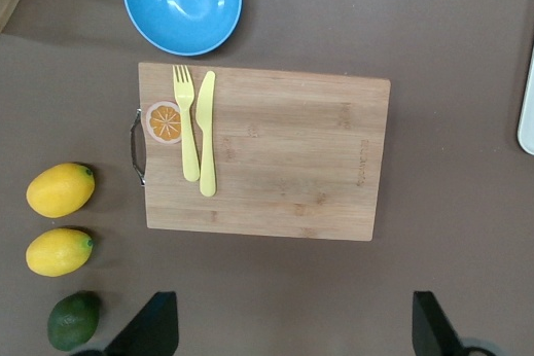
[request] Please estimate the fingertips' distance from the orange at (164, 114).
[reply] 425 mm
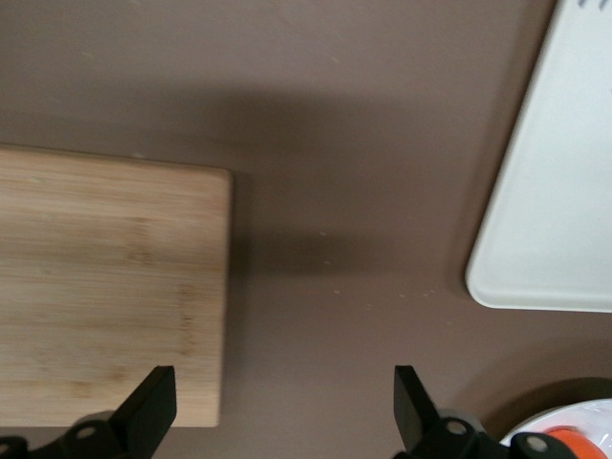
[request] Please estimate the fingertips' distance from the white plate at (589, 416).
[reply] 411 mm
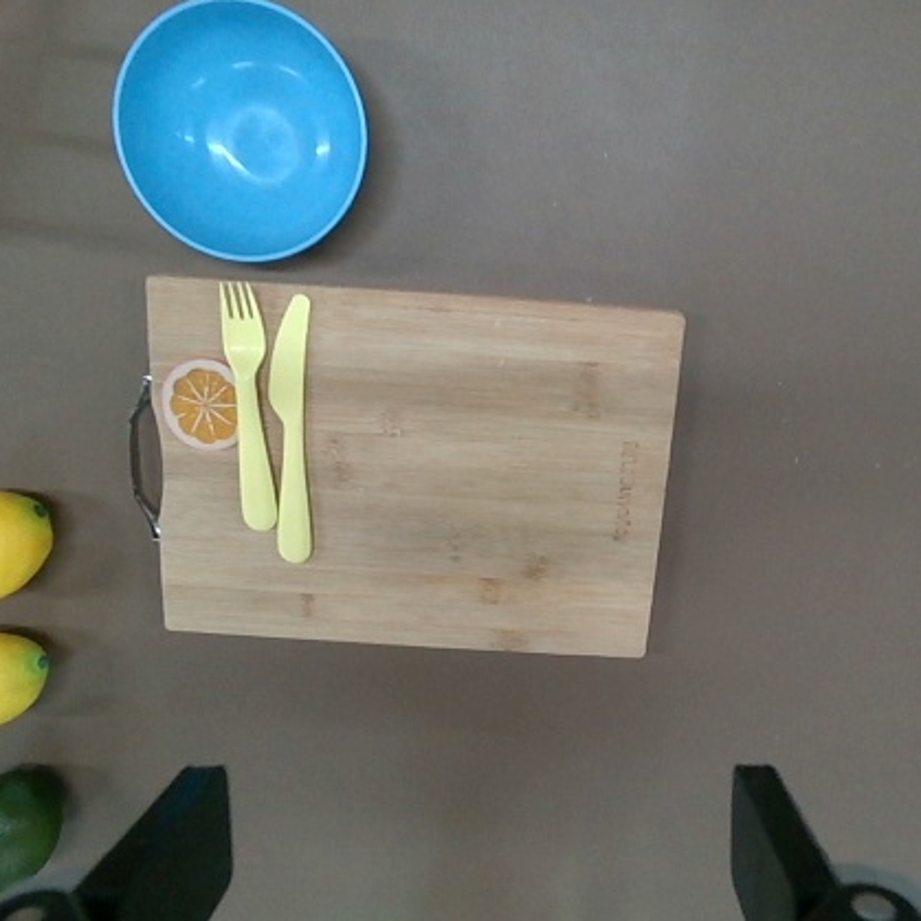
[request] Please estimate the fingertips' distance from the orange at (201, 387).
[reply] 425 mm
